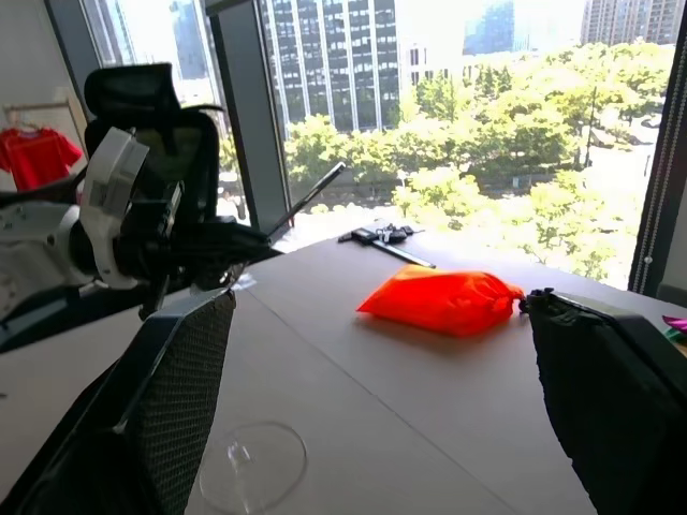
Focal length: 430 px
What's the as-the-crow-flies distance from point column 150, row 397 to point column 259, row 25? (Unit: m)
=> 1.718 meters
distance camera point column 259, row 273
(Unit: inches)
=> 30.9 inches
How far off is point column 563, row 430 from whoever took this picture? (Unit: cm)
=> 8.4 centimeters
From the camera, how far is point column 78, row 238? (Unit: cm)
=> 31.0 centimeters
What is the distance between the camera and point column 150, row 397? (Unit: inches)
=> 2.4 inches
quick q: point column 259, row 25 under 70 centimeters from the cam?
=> no
